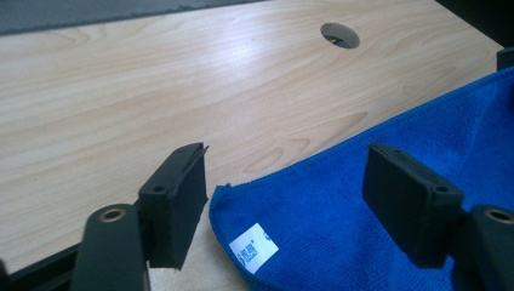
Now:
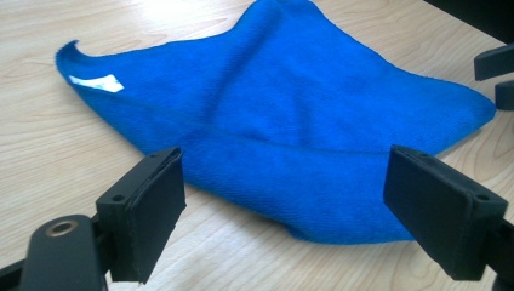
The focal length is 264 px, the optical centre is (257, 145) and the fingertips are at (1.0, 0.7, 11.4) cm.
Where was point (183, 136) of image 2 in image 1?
out of view
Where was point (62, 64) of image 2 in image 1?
[214, 219]
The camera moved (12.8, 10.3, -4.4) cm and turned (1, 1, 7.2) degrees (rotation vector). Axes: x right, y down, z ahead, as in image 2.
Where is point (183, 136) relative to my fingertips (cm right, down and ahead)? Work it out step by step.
In image 1: out of view, so can't triangulate
Estimated depth: about 17.0 cm
Right of the camera = (x - centre x) * depth / focal length = (183 - 257) * 17.0 / 264 = -4.8 cm
Down from the camera = (y - centre y) * depth / focal length = (136 - 145) * 17.0 / 264 = -0.6 cm
From the fingertips = (right, down, depth) - fingertips = (-4.8, -0.6, 17.0) - (1.0, 0.7, 11.4) = (-5.8, -1.3, 5.6) cm
Is that point where the fingertips would close? no
